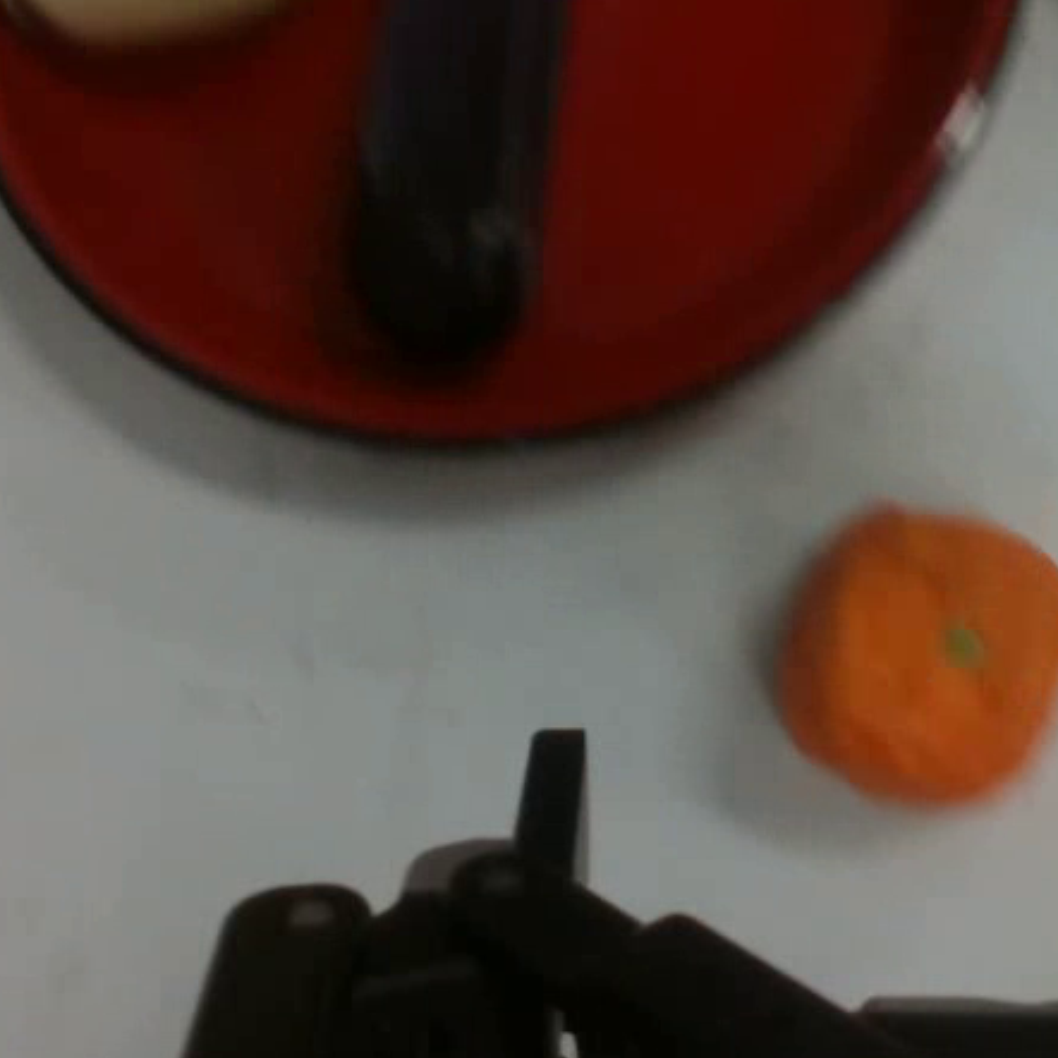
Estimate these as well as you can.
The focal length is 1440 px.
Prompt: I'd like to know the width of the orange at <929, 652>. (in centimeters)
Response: about 5.5 cm

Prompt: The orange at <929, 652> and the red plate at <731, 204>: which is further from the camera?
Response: the red plate

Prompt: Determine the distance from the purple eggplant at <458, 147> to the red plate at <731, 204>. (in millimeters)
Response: about 66 mm

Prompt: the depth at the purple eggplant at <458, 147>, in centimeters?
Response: about 30.6 cm

